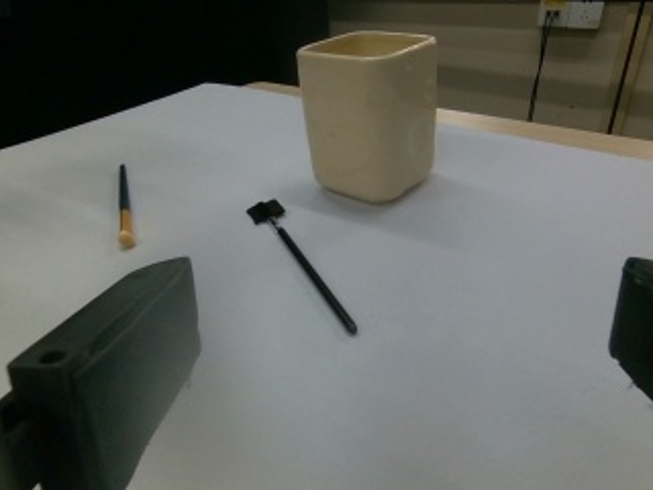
the cream square cup at (366,70) breadth = 9.8 centimetres.
the cream square cup at (366,70) z-depth = 28.2 centimetres.
physical length of the cream square cup at (366,70) = 13.8 centimetres.
